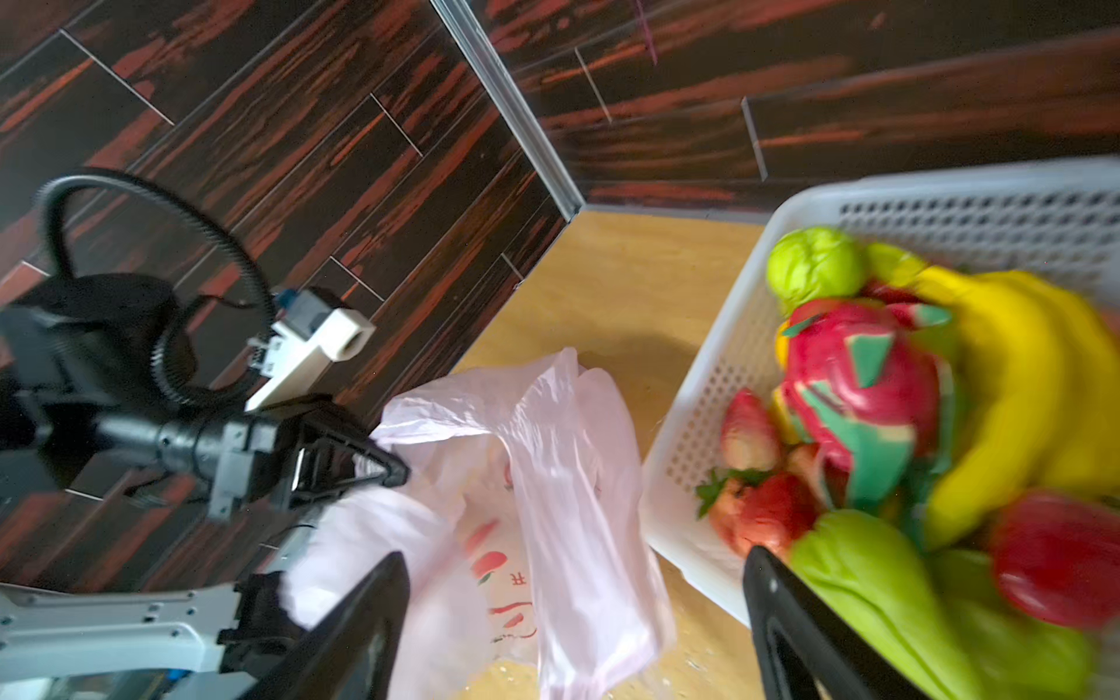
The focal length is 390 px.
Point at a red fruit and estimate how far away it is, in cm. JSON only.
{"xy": [748, 436], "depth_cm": 30.9}
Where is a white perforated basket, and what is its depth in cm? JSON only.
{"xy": [1032, 217], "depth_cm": 28.7}
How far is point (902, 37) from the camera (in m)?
0.32
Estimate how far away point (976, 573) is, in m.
0.22
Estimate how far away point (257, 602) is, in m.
0.43
